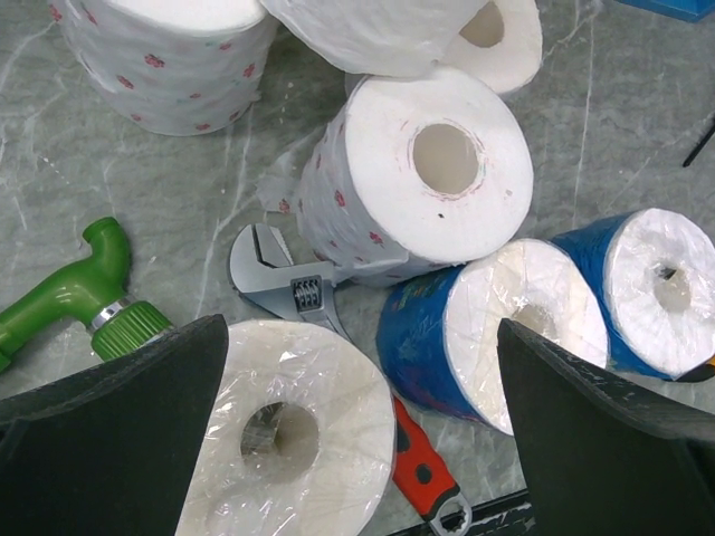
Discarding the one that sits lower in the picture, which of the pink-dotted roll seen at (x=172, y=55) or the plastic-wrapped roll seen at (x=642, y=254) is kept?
The pink-dotted roll
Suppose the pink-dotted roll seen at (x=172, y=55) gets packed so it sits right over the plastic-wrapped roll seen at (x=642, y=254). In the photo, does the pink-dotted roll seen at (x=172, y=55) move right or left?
Right
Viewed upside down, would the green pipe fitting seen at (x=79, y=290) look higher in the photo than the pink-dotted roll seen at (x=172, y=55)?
Yes
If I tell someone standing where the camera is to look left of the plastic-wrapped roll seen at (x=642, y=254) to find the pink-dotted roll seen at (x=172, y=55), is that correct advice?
Yes
